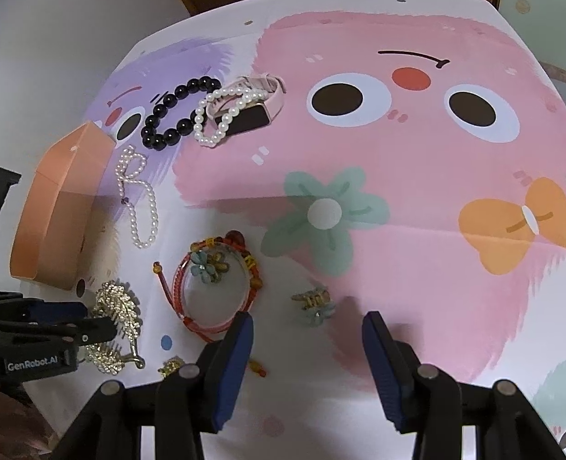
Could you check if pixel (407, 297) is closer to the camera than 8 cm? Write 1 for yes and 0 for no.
0
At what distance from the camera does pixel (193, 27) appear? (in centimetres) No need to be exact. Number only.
36
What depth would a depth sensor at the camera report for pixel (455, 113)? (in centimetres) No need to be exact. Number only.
17
